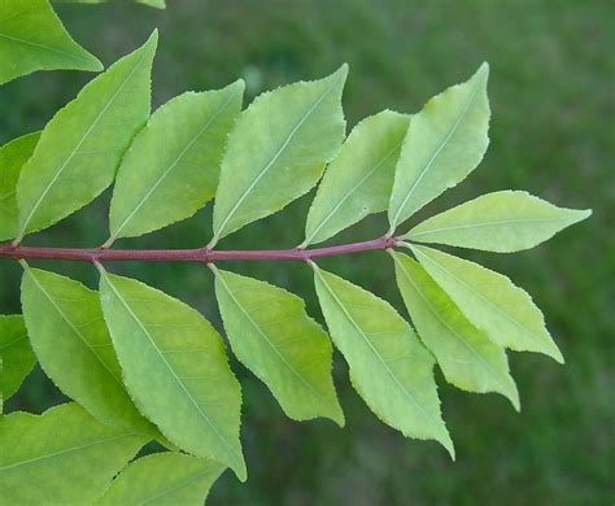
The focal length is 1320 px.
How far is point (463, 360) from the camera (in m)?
0.29
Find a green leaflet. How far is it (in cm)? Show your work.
Location: (84, 142)
Edge pixels: (17, 240), (157, 35)
Apparent size = √((157 - 17)² + (240 - 35)²) = 248 px
Physical size ≈ 5.3 cm
Depth = focal length × physical size / apparent size = 1320 × 5.3 / 248 = 28.2 cm
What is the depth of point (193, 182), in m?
0.29
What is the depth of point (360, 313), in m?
0.29
